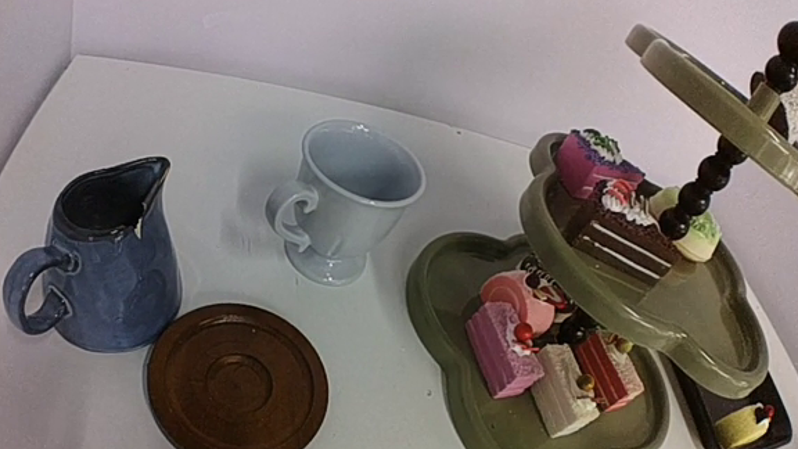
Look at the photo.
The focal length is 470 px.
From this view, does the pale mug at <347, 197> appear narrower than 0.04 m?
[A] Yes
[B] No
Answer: B
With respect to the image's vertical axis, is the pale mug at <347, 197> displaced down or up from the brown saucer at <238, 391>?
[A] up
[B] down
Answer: A
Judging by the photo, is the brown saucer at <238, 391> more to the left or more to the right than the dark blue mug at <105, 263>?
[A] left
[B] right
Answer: B
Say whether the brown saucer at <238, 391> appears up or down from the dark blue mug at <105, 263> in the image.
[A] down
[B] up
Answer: A
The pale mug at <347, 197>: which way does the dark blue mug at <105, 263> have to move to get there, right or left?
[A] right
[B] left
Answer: A
